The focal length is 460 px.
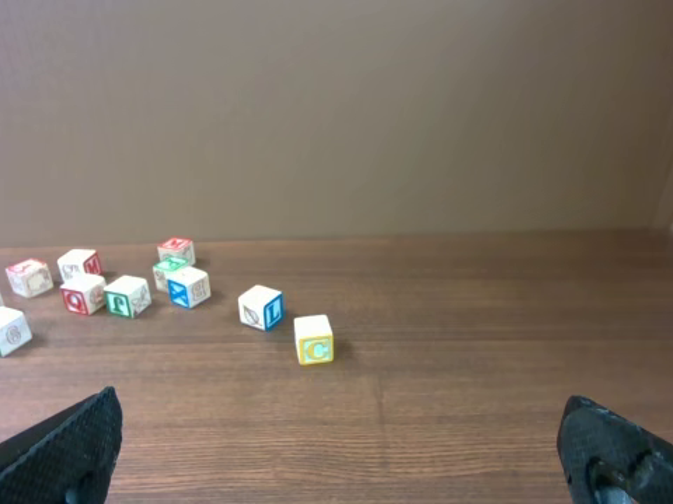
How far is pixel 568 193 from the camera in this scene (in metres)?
0.636

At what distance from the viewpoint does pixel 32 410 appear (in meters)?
0.345

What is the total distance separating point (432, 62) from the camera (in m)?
0.548

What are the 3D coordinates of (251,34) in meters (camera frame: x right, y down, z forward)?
(-0.097, -0.250, 0.520)

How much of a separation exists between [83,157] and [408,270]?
0.426m

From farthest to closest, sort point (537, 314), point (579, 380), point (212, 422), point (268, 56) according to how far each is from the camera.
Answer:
point (268, 56)
point (537, 314)
point (579, 380)
point (212, 422)

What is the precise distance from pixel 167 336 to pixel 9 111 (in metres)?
0.354

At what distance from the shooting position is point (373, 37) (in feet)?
1.740

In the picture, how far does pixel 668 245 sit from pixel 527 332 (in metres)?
0.330

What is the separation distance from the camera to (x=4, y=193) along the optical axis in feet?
1.901

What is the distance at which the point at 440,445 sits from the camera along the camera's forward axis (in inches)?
12.35

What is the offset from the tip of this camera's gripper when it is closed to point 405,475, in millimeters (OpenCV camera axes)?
(44, 110, 198)

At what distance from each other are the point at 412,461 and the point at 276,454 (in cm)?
9.2

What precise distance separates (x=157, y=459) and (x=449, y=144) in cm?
48.3

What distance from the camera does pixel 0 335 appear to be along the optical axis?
1.303 ft

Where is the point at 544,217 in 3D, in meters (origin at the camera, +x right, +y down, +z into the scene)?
(0.300, -0.049, 0.650)

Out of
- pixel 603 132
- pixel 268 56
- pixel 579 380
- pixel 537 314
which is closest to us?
pixel 579 380

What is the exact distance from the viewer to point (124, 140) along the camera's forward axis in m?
0.561

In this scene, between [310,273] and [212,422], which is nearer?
[212,422]

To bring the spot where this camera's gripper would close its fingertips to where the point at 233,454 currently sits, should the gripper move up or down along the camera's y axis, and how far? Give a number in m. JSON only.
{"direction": "down", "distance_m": 0.103}

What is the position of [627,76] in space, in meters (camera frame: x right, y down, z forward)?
(0.373, -0.225, 0.573)

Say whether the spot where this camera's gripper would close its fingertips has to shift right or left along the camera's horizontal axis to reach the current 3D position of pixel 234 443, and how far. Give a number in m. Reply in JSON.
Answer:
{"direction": "left", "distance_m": 0.072}

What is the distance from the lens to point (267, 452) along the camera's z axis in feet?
1.018

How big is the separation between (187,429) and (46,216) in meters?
0.420

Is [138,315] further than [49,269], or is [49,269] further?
[49,269]

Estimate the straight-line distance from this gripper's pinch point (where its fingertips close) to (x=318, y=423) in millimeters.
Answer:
255
